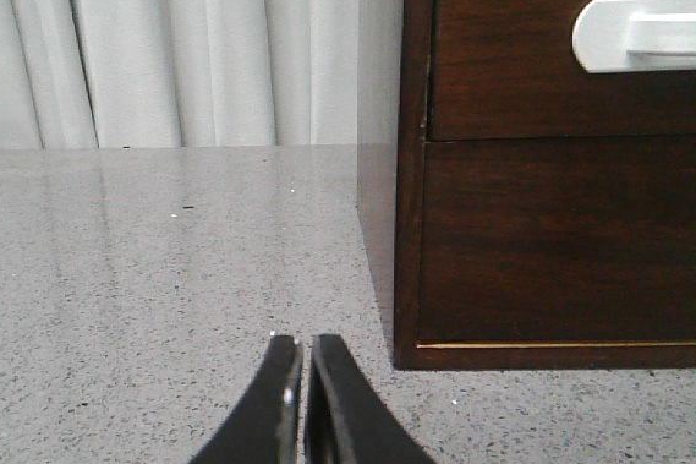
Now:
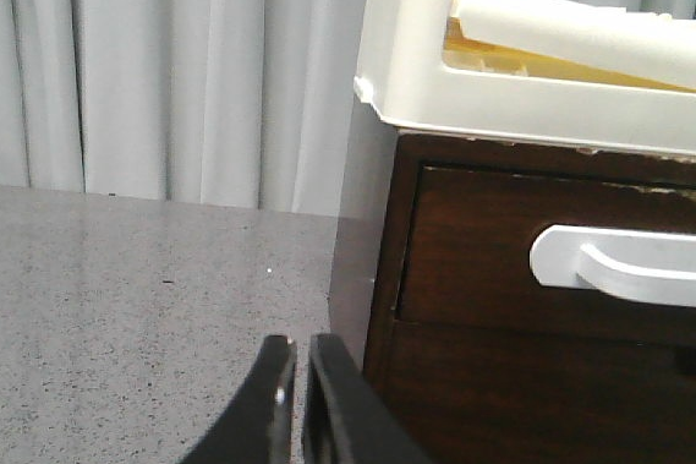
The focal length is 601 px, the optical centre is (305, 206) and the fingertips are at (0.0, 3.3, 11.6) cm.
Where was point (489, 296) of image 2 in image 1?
[530, 97]
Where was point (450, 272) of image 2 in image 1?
[483, 73]
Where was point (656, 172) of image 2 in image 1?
out of view
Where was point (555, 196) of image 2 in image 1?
out of view
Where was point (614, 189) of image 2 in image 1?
out of view
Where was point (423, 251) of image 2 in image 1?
[450, 52]
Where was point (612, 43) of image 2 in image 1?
out of view
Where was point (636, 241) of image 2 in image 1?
[694, 2]
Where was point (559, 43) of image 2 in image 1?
out of view
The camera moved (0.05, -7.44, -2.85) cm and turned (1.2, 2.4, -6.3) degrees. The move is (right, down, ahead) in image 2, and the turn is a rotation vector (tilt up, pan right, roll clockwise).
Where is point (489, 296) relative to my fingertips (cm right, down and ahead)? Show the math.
Same point in image 1: (530, 97)
Lens distortion: small
Without the rotation = (530, 97) rotated by (-1.2, -2.4, 6.3) degrees = (511, 135)
Disparity in y = 135 - 296 = -161 px
Pixels from centre = 135 - 206 = -71 px
Depth = (focal length × move down - pixels from centre × move ahead) / disparity = (601 × (-7.44) - (-71) × (-2.85)) / (-161) = (-4471.44 - 202.35) / (-161) = -4673.79 / (-161) = 29.0 cm
Right of the camera = (x - centre x) × depth / focal length = (489 - 305) × 29.0 / 601 = 8.9 cm
Down from the camera = (y - centre y) × depth / focal length = (296 - 206) × 29.0 / 601 = 4.3 cm
Offset = (right, down, depth) - fingertips = (8.9, 4.3, 29.0) - (0.0, 3.3, 11.6) = (8.9, 1.0, 17.4) cm
Between the fingers? no
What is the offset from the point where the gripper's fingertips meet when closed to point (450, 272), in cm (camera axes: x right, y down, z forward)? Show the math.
Same point in image 1: (483, 73)
Lens distortion: small
Without the rotation = (483, 73) rotated by (-1.2, -2.4, 6.3) degrees = (468, 106)
Disparity in y = 106 - 272 = -166 px
Pixels from centre = 106 - 206 = -100 px
Depth = (focal length × move down - pixels from centre × move ahead) / disparity = (601 × (-7.44) - (-100) × (-2.85)) / (-166) = (-4471.44 - 285) / (-166) = -4756.44 / (-166) = 28.7 cm
Right of the camera = (x - centre x) × depth / focal length = (450 - 305) × 28.7 / 601 = 6.9 cm
Down from the camera = (y - centre y) × depth / focal length = (272 - 206) × 28.7 / 601 = 3.2 cm
Offset = (right, down, depth) - fingertips = (6.9, 3.2, 28.7) - (0.0, 3.3, 11.6) = (6.9, -0.1, 17.1) cm
Between the fingers? no
